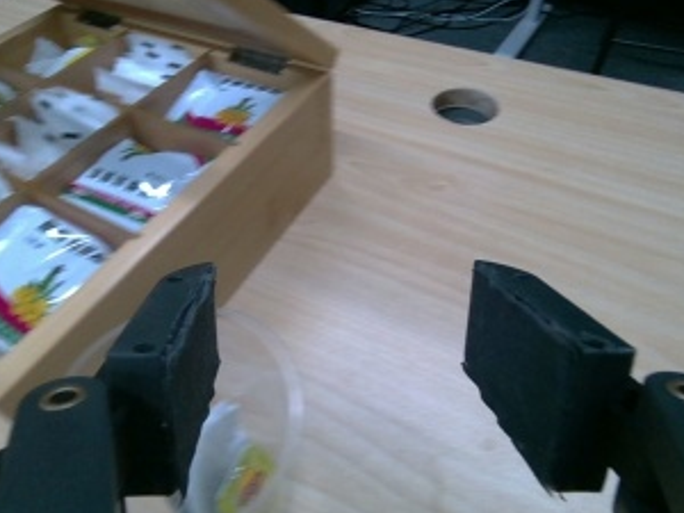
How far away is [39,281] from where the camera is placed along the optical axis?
0.626 ft

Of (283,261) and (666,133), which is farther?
(666,133)

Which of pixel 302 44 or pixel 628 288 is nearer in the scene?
pixel 302 44

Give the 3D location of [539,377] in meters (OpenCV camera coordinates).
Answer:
(0.030, 0.019, 0.079)

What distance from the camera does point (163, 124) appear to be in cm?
25.7

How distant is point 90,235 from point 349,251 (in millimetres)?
141

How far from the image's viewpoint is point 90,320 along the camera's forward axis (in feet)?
0.576

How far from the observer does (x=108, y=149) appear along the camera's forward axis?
251 millimetres

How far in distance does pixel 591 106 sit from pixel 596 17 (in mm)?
1860

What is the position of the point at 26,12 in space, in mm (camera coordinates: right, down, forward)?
(-342, -265, 508)

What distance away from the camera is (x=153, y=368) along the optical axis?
6.6cm

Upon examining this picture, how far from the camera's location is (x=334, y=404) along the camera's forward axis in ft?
0.754

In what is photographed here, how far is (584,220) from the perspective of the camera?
0.310 m

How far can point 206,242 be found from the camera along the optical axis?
0.752ft

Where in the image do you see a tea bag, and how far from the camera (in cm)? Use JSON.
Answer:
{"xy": [231, 473], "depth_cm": 17.5}

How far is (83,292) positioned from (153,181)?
0.237 feet

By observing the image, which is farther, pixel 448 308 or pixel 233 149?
pixel 448 308

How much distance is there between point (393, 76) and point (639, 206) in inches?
8.22
